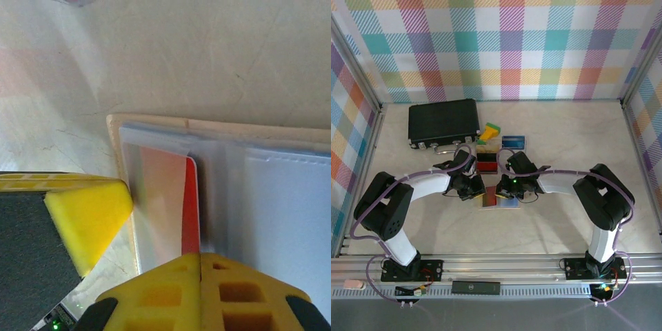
Can you confirm the jaws are lined up with the red card at [191, 207] to within 3.3 centimetres?
[a] No [b] Yes
Answer:
[b] Yes
